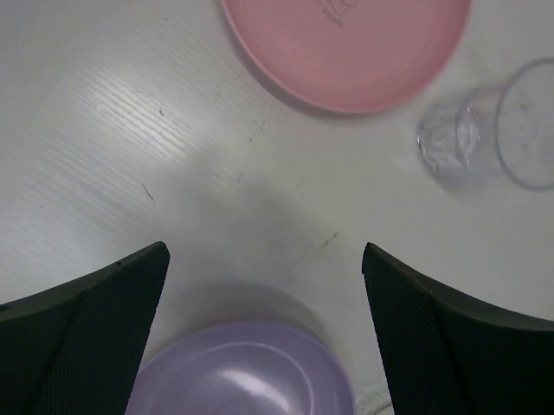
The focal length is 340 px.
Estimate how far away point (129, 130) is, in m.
0.238
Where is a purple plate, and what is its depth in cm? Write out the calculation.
Position in the image: (235, 367)
Edge pixels: (144, 368), (342, 368)
Span in the image = 342 − 144 = 198 px
Real span ≈ 15.2 cm
Depth = focal length × real span / span in the image = 340 × 15.2 / 198 = 26.1 cm
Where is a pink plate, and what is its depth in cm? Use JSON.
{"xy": [344, 55], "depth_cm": 26.6}
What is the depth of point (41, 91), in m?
0.223
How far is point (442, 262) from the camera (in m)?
0.312
